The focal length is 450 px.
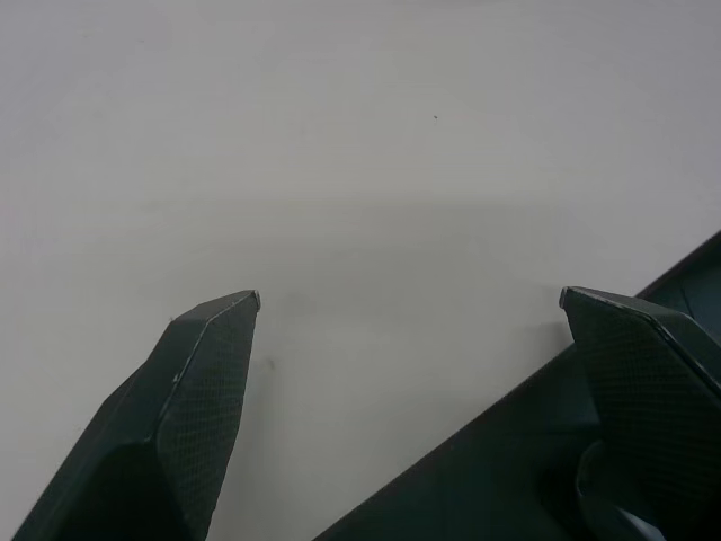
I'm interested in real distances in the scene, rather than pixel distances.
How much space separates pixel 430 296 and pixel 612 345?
4.3 cm

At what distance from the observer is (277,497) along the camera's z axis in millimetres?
92

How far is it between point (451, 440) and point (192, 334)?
0.059m

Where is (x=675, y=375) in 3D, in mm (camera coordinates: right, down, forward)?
(47, 15, 65)

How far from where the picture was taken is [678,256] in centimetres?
10.8

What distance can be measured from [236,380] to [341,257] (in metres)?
0.050

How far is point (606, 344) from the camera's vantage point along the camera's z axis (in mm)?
83

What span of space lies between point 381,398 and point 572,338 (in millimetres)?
47

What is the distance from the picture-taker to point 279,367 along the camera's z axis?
0.351 ft

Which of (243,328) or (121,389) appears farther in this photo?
(243,328)

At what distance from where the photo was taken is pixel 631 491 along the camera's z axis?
0.297ft

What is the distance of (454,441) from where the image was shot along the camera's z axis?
9.8 cm

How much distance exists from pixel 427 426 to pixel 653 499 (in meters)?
0.043

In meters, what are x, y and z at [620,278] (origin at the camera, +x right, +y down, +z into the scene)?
(0.064, 0.002, 0.108)

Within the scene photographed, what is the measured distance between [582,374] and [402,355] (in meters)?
0.041

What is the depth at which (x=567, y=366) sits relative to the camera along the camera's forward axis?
102mm

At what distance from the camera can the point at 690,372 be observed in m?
0.062

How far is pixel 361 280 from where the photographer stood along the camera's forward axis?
0.118m

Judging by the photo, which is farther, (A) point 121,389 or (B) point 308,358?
(B) point 308,358

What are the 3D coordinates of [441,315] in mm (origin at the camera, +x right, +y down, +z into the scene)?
(20, 11, 110)

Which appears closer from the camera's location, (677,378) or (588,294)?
(677,378)
